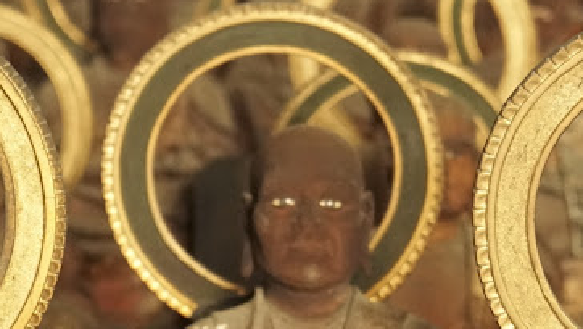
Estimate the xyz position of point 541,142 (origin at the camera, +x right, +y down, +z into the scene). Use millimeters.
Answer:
(621, -54, 7307)

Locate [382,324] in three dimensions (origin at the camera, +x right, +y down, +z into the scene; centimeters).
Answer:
(25, 45, 822)

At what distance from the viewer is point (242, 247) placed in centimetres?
890

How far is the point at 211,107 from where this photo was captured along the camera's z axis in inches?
402

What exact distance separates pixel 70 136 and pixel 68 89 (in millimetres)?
156

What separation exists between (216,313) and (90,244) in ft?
5.41

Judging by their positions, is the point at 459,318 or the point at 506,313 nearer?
the point at 506,313

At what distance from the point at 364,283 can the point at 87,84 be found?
182 cm

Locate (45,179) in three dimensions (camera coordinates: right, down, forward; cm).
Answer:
(-62, 4, 739)

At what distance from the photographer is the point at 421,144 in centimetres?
848

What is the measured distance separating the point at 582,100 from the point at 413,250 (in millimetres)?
1305

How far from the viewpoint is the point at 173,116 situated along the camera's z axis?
397 inches

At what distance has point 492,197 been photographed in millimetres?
7293

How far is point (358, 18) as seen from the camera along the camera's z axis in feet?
35.2

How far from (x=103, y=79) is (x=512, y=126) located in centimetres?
317

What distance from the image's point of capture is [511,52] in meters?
9.84

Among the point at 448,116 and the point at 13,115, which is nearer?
the point at 13,115

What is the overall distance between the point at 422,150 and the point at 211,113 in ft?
6.02

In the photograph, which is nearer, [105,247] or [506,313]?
[506,313]

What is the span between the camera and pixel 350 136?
9.41m

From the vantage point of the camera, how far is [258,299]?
8261 millimetres
